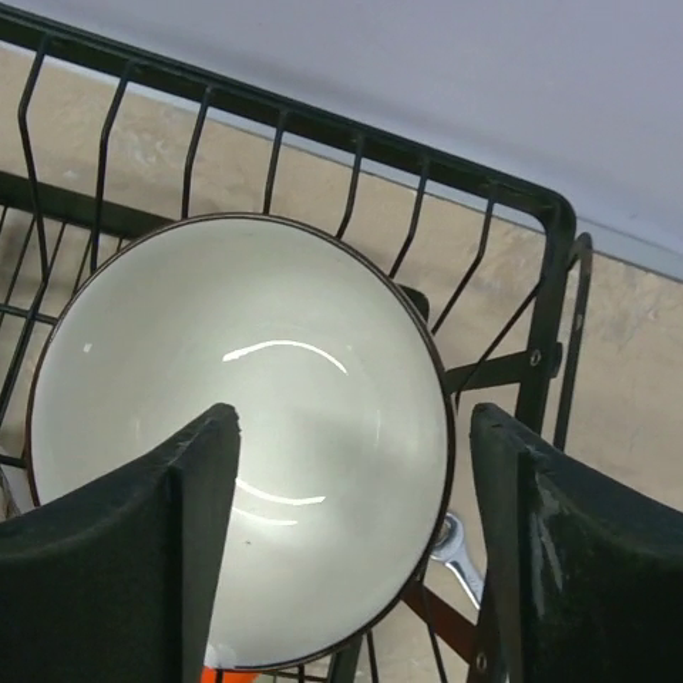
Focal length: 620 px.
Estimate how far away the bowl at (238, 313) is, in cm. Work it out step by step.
Real size ≈ 10.9 cm
Edges: (94, 274), (408, 579)
Size in pixels = √((408 − 94)² + (579 − 274)²) = 438 px
Distance = focal length × real size / size in pixels = 620 × 10.9 / 438 = 15.4 cm
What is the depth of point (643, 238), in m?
0.51
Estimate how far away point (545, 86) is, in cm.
38.1
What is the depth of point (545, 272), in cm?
20.6
